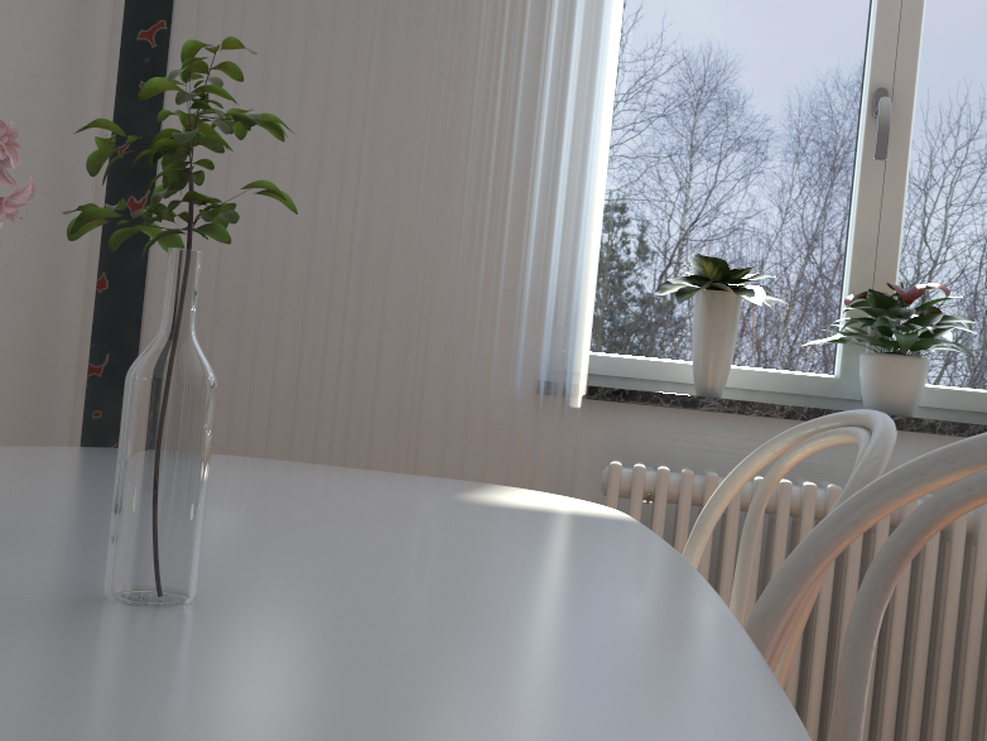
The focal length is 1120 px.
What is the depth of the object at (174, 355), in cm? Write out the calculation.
Opposite edges: (232, 35), (121, 600)
Physical size ≈ 31.2 cm
Apparent size = √((232 − 121)² + (600 − 35)²) = 576 px
Depth = focal length × physical size ÷ apparent size = 1120 × 31.2 ÷ 576 = 60.7 cm
